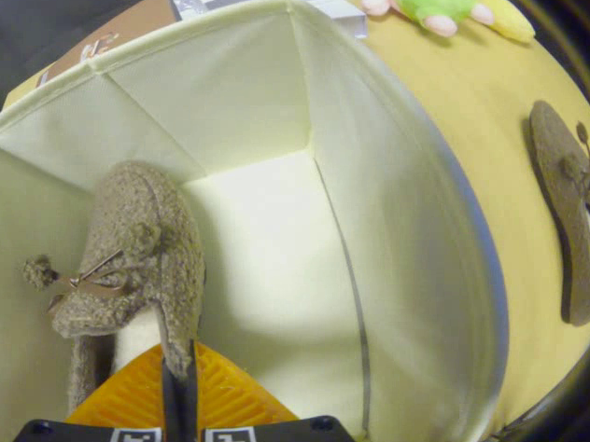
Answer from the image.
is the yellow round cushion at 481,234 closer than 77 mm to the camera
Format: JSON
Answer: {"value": null}
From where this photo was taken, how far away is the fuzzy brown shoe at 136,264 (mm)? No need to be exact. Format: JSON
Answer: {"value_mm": 121}
